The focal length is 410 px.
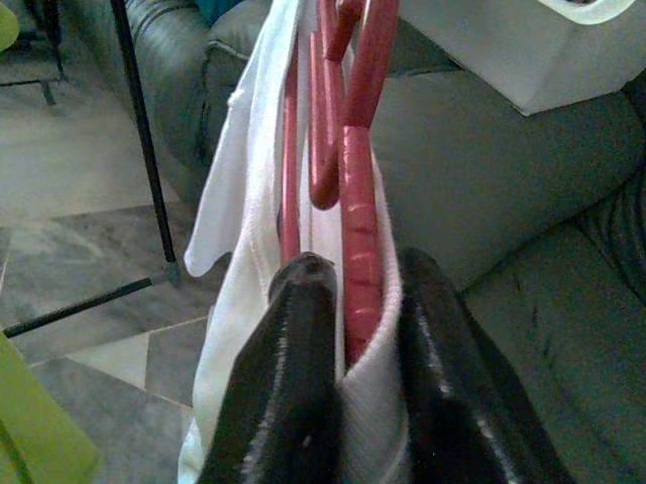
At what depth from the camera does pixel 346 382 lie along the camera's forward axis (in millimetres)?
61

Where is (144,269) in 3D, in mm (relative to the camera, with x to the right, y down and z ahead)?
(-415, 76, 949)

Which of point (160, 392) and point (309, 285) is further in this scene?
point (160, 392)

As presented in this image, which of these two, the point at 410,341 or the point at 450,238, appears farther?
the point at 450,238

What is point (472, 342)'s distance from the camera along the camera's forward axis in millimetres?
61

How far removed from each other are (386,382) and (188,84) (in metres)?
0.60

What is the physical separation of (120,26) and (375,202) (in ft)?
2.34

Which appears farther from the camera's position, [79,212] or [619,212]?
[79,212]

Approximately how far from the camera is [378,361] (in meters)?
0.06

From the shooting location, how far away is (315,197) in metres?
0.10

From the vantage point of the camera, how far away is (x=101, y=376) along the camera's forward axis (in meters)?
0.80

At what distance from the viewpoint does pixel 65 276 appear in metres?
0.89

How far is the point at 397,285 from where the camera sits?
6.8 centimetres

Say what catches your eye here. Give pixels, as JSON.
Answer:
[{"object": "red hanger", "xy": [355, 193]}]

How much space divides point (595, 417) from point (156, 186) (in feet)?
2.56

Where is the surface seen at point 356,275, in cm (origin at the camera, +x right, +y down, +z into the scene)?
(0.6, 0.7, 7.1)

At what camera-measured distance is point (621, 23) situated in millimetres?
421

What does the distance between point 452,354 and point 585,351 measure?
56.8 cm
